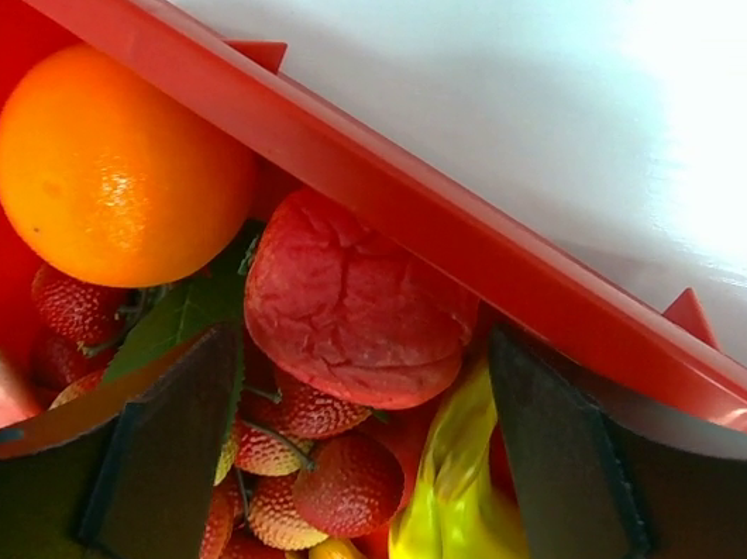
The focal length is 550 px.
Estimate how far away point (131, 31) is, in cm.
11.6
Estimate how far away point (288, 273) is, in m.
0.137
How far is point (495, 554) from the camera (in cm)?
15.7
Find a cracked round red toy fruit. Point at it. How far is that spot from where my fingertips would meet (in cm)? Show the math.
Where the fingertips would meet: pixel (361, 337), depth ~ 14.9 cm
Cracked round red toy fruit: pixel (351, 314), depth ~ 13.4 cm
Ahead = object depth - fingertip depth = 13.4 - 14.9 = -1.5 cm
Right of the fingertips ~ -0.2 cm
Down from the fingertips ~ -0.7 cm
Distance = sqrt(ahead**2 + right**2 + down**2) = sqrt((-1.5)**2 + (-0.2)**2 + (-0.7)**2) = 1.7 cm
